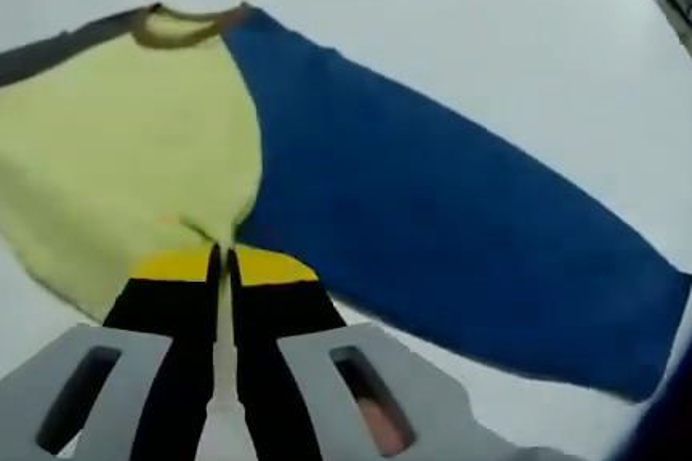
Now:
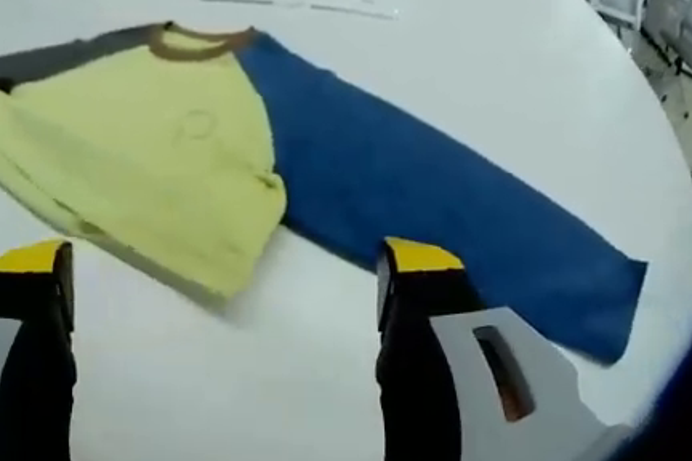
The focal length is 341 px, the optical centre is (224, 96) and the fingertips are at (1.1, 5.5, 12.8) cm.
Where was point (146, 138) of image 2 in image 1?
[120, 142]
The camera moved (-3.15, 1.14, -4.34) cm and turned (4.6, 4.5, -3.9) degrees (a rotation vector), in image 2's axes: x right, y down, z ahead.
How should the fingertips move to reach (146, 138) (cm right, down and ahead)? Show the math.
Match in image 1: (120, 142)
Lens distortion: small
With the camera's turn undone = (120, 142) rotated by (-4.6, -4.5, 3.9) degrees = (84, 163)
Parallax in x = 84 - 146 = -62 px
Pixels from centre = 84 - 224 = -140 px
Depth = (focal length × move right - pixels from centre × move ahead) / parallax = (341 × (-3.15) - (-140) × (-4.34)) / (-62) = (-1074.15 - 607.6) / (-62) = -1681.75 / (-62) = 27.1 cm
Right of the camera = (x - centre x) × depth / focal length = (146 - 224) × 27.1 / 341 = -6.2 cm
Down from the camera = (y - centre y) × depth / focal length = (138 - 96) × 27.1 / 341 = 3.3 cm
Offset = (right, down, depth) - fingertips = (-6.2, 3.3, 27.1) - (1.1, 5.5, 12.8) = (-7.3, -2.2, 14.3) cm
Would the fingertips close on that exact spot? no
